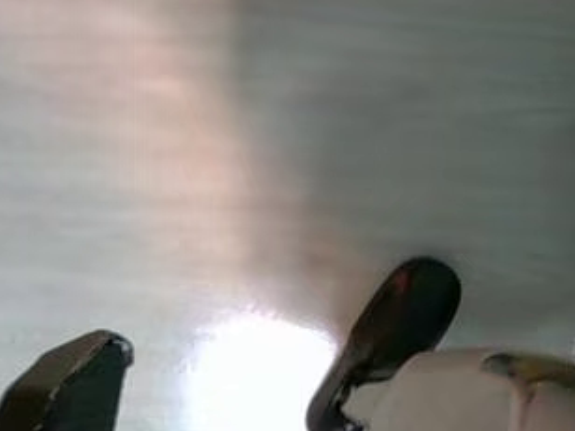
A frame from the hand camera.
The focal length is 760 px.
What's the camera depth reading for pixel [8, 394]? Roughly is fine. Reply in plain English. Estimated at 8 cm.
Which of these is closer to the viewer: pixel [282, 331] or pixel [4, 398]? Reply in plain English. Pixel [4, 398] is in front.
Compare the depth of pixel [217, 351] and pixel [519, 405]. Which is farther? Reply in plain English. Pixel [217, 351] is farther.
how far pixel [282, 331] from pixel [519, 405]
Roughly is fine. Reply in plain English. Approximately 38 cm.
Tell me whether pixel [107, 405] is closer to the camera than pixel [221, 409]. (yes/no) Yes.
